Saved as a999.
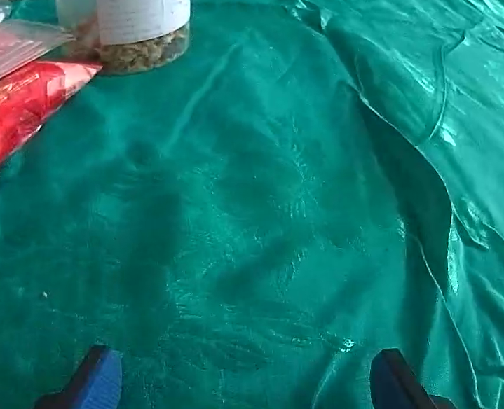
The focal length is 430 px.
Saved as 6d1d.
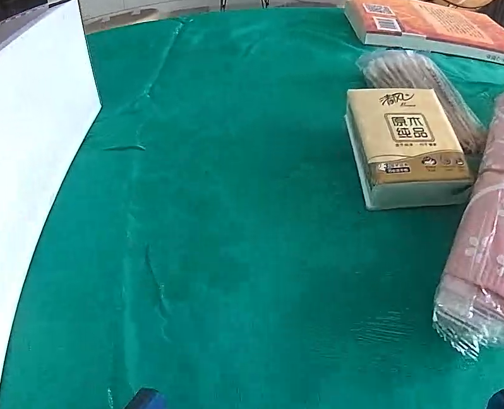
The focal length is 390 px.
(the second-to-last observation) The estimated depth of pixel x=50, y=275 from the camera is 0.137m.
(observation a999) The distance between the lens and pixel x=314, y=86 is 0.239m.
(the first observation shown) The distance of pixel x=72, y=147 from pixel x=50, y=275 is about 0.070m.
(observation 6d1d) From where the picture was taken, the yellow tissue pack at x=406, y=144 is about 0.183m away.
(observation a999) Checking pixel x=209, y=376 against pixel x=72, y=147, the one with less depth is pixel x=209, y=376.
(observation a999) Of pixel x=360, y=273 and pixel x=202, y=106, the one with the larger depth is pixel x=202, y=106.
